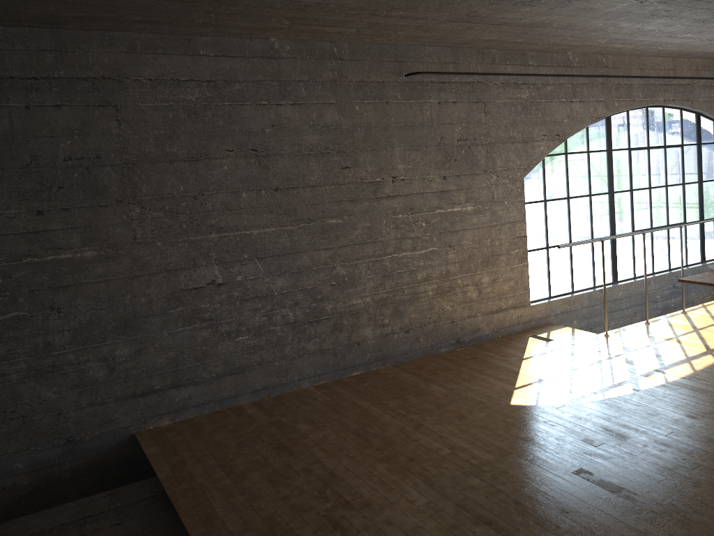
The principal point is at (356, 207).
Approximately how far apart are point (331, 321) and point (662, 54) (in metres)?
4.48

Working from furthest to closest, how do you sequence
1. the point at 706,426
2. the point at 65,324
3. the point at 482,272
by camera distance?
the point at 482,272 > the point at 65,324 > the point at 706,426

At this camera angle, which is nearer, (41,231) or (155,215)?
(41,231)

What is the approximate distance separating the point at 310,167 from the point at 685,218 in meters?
4.66

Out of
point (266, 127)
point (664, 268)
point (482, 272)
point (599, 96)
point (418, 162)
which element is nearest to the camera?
point (266, 127)

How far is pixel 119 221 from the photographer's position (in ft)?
12.6

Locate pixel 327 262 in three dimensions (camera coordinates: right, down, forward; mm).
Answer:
(-220, 400, 4571)

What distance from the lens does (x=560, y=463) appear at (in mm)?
3144

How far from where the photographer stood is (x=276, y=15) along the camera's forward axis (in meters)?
3.68

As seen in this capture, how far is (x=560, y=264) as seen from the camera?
69.7 feet

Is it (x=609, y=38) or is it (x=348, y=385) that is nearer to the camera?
(x=348, y=385)

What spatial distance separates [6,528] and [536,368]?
3450mm

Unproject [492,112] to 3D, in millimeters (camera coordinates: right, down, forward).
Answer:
(1179, -829, 5348)

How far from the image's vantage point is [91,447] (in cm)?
378

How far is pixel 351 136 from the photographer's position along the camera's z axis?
465 cm

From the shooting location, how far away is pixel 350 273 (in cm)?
467

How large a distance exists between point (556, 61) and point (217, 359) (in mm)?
3993

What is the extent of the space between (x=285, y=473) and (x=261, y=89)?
8.11 feet

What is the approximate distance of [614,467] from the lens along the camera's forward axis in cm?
306

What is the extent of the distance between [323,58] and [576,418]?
2.94 m

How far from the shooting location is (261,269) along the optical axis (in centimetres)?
431

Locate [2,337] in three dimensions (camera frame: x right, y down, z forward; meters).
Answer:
(-2.04, 0.74, 3.54)

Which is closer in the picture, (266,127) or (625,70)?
(266,127)
